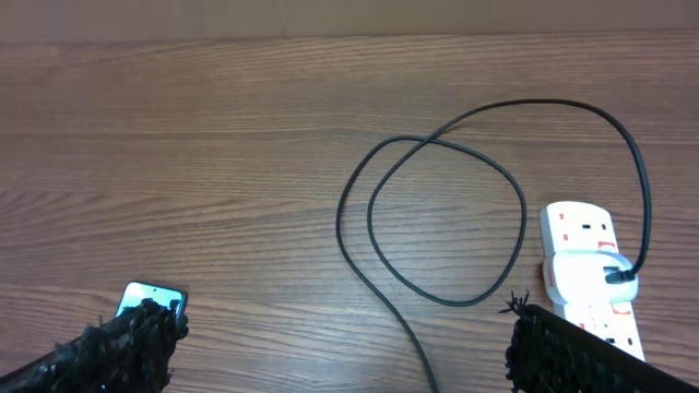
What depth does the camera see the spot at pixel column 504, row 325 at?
Looks like 14 in.
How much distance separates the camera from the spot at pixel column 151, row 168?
Depth: 18 in.
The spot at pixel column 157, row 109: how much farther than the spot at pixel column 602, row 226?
6 in, approximately.
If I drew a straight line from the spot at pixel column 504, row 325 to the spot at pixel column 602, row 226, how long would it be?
Somewhere around 6 in.
